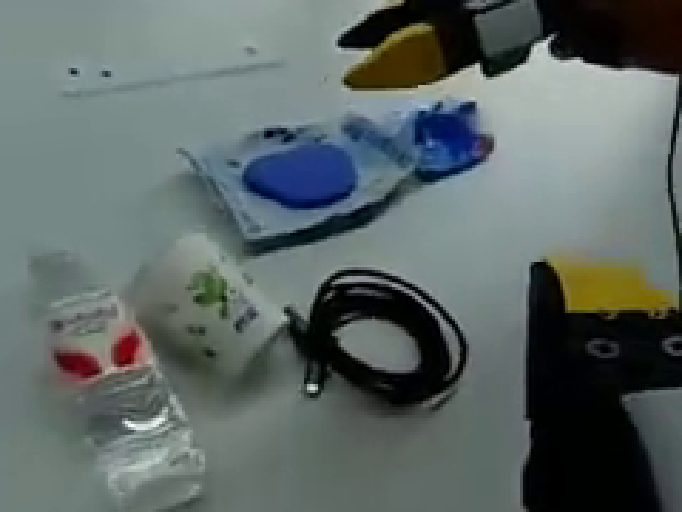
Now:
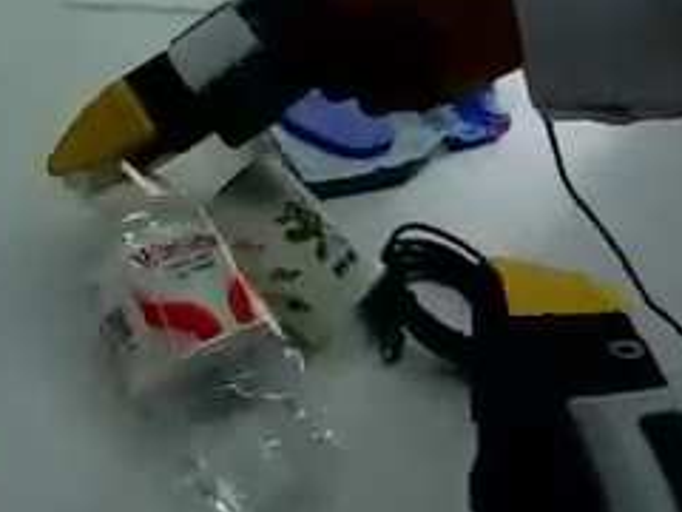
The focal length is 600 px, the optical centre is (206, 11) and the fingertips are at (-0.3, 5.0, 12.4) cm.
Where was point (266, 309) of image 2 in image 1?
[155, 359]
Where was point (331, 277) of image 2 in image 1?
[231, 332]
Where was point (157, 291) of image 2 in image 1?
[78, 350]
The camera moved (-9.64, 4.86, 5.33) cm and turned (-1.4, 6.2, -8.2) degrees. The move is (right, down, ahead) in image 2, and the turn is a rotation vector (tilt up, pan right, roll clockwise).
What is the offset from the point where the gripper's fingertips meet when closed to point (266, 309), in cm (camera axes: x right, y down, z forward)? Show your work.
In image 1: (155, 359)
Lens distortion: too large to triangulate
Estimated depth ≈ 19.9 cm
Right of the camera ≈ 2.2 cm
Down from the camera ≈ 10.9 cm
From the fingertips = (right, down, depth) - fingertips = (2.2, 10.9, 19.9) - (-0.3, 5.0, 12.4) = (2.5, 5.9, 7.5) cm
Between the fingers? no
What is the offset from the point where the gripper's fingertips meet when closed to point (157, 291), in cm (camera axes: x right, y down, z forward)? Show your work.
In image 1: (78, 350)
Lens distortion: too large to triangulate
Estimated depth ≈ 19.7 cm
Right of the camera ≈ -1.8 cm
Down from the camera ≈ 10.0 cm
From the fingertips = (right, down, depth) - fingertips = (-1.8, 10.0, 19.7) - (-0.3, 5.0, 12.4) = (-1.5, 5.0, 7.3) cm
Between the fingers? no
